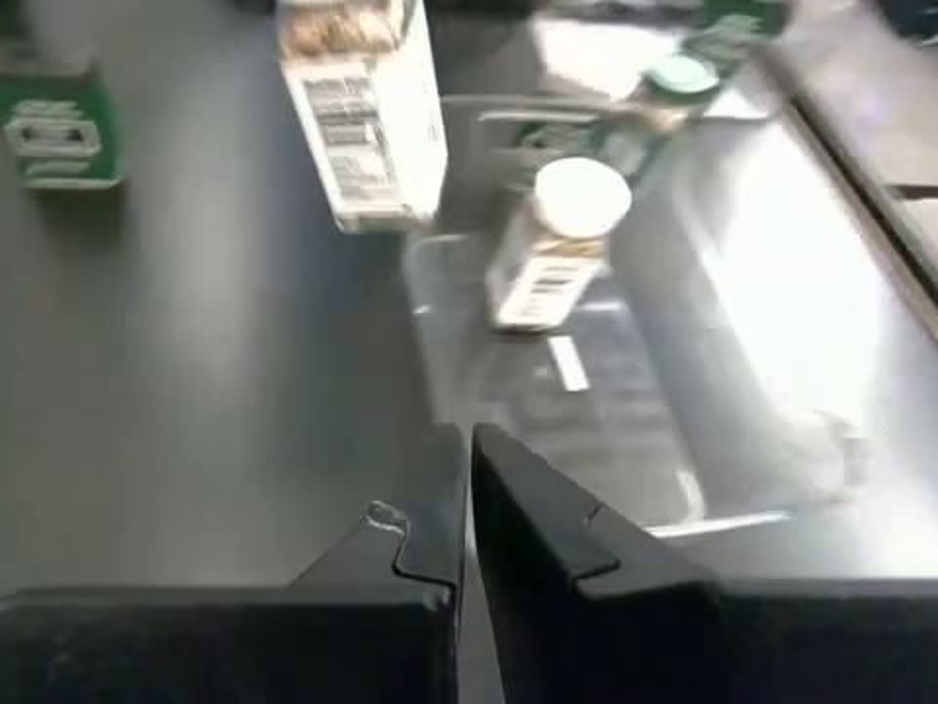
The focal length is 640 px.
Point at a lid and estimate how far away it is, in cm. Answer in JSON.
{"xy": [581, 186], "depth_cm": 33.2}
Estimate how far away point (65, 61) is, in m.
0.352
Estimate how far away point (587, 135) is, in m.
0.435
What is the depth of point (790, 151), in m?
0.584
